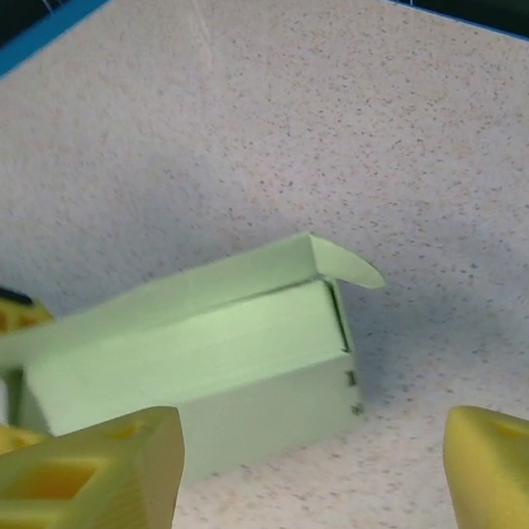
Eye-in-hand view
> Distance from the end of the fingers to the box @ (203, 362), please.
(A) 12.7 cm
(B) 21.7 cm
(A) 12.7 cm
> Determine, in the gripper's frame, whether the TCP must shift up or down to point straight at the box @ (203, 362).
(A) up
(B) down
(B) down
